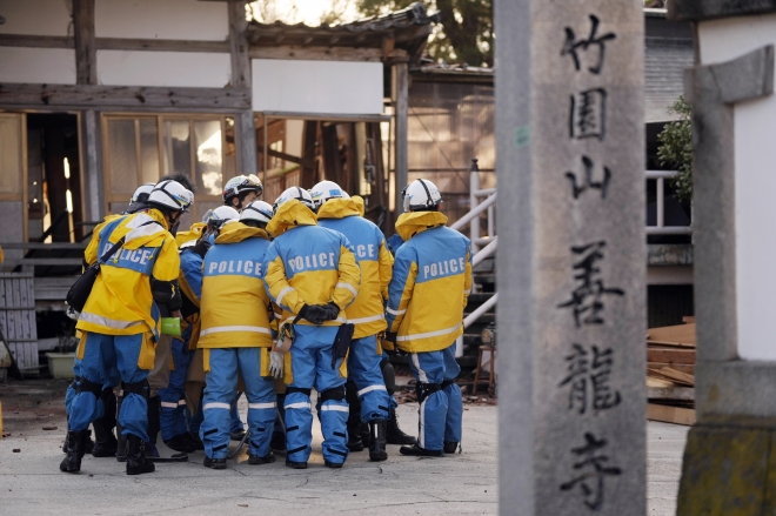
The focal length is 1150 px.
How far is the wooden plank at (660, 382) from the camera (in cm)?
1196.1
